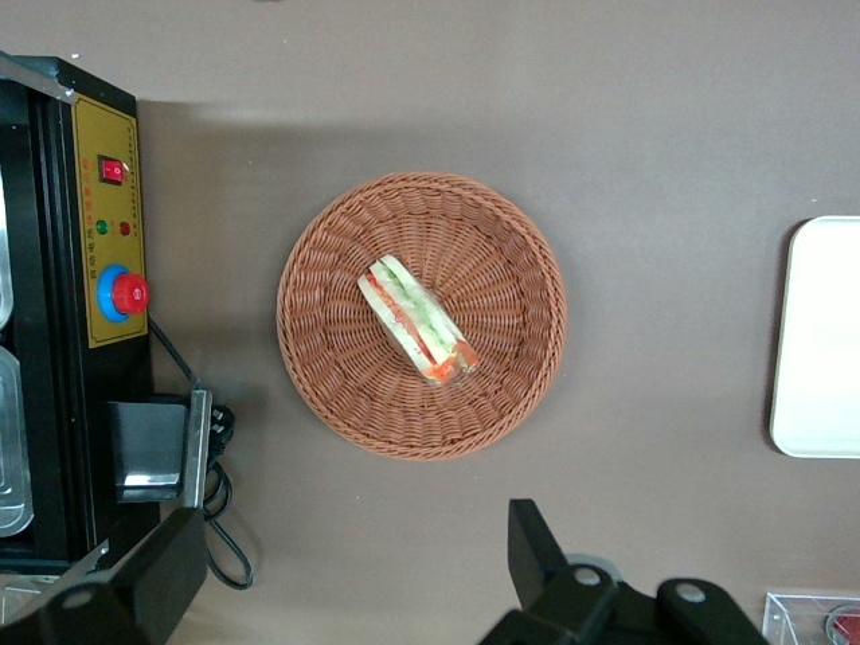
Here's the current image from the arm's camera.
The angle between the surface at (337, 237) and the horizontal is 55°.
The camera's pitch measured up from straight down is 8°.
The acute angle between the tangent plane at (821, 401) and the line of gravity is 88°.
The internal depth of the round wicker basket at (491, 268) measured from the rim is 1.7 inches.
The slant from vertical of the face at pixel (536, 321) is 30°.
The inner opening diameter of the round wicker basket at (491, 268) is 10.8 inches.
